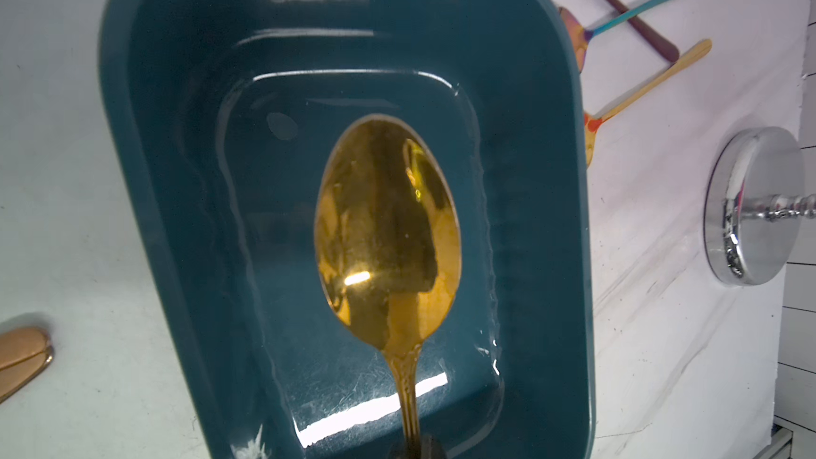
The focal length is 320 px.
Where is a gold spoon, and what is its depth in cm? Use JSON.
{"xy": [388, 242], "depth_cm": 8.3}
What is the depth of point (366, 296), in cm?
8.5
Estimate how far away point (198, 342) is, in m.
0.10
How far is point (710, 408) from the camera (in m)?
0.36
